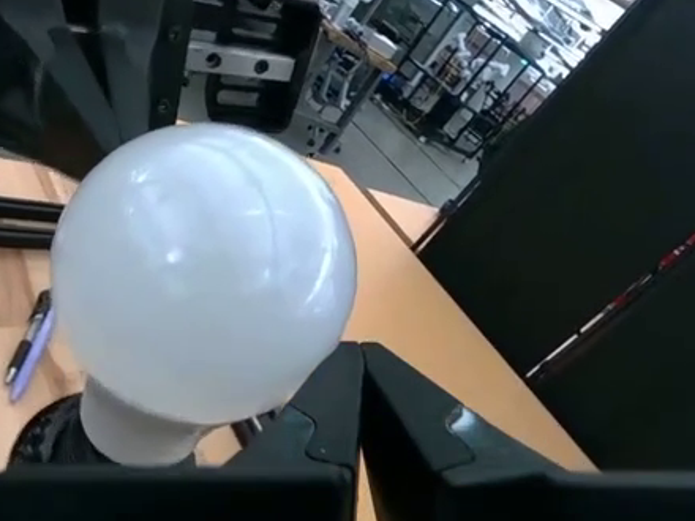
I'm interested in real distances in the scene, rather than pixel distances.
est. distance point (103,142) to point (79,76): 0.02 m
viewer distance to point (528,300): 1.26 m
point (103,142) z-depth: 0.11 m
larger camera distance point (664,97) or point (79,76): point (664,97)
point (651,193) range from camera: 1.12 m
less depth (point (359,307) vs point (567,182)): point (359,307)
3D distance between point (664,97) and point (528,300): 0.52 m
